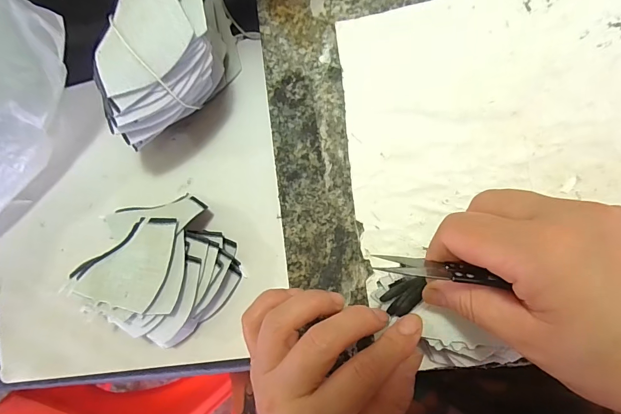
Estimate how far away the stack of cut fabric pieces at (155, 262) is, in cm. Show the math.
Edges: (203, 202), (121, 330)
True span ≈ 12.2 cm
Span in pixels = √((203 - 121)² + (330 - 202)²) = 152 px
Focal length ≈ 360 px
Distance from the camera = focal length · true span / span in pixels = 360 · 12.2 / 152 = 28.9 cm
